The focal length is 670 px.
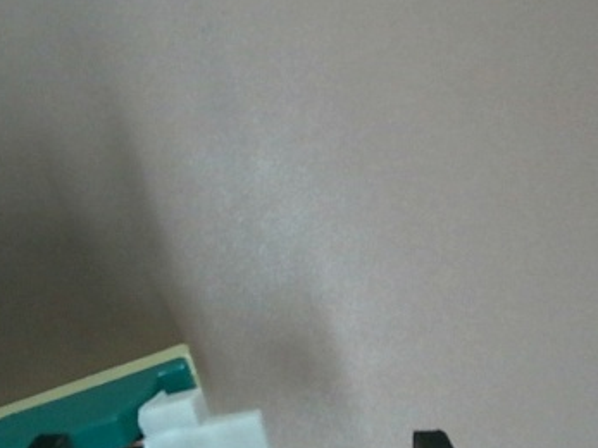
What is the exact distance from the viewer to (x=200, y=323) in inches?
8.02

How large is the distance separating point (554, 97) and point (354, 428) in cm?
13.0

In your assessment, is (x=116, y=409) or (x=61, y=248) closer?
(x=116, y=409)

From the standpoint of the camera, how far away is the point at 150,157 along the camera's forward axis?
0.200 metres

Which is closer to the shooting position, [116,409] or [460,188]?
[116,409]

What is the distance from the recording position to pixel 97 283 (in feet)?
0.646

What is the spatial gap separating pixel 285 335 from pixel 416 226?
0.181 ft

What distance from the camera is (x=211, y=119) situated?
20.4 centimetres

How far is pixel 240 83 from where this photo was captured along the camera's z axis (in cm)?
20.6

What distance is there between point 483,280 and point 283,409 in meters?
0.079

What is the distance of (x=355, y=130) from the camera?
21.4 cm

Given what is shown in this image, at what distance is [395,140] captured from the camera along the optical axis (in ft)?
0.713

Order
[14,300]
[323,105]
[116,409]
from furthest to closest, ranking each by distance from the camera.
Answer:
[323,105] > [14,300] > [116,409]

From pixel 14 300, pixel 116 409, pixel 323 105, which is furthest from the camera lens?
pixel 323 105

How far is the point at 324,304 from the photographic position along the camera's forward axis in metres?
0.212

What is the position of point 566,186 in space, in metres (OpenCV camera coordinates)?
(0.092, -0.013, 0.231)

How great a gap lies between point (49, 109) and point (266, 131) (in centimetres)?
6.5

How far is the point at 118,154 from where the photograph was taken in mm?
198

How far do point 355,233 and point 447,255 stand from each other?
0.032m

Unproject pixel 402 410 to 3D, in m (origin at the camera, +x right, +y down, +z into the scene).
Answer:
(0.034, 0.061, 0.218)

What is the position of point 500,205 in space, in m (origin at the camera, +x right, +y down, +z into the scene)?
(0.068, -0.006, 0.225)

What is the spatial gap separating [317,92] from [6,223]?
0.335ft

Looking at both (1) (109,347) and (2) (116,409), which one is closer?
(2) (116,409)
